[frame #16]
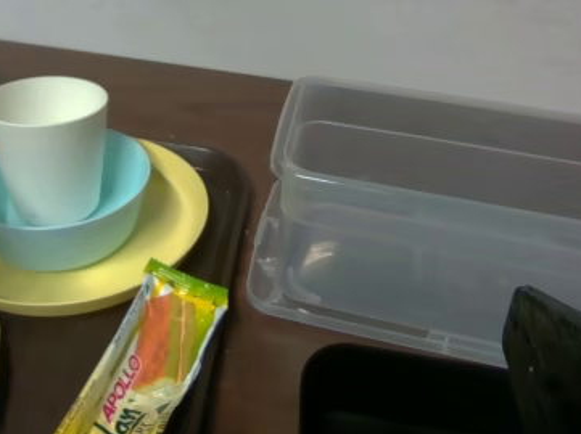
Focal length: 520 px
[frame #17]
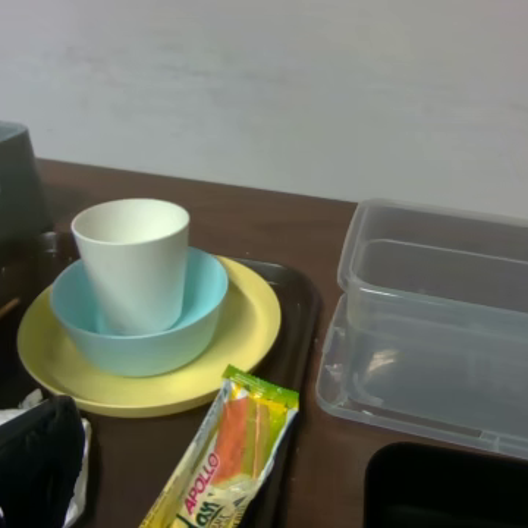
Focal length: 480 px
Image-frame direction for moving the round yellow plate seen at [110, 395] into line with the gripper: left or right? right
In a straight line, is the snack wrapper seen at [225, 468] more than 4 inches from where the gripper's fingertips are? yep
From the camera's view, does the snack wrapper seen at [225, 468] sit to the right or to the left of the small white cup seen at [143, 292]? right
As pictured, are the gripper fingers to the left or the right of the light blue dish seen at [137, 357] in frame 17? right
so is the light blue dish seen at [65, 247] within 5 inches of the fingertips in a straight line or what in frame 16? nope
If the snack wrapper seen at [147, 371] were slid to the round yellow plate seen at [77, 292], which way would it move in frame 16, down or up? up
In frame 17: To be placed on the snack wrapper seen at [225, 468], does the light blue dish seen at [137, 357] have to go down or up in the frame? down
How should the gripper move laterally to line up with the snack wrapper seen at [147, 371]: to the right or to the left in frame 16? left
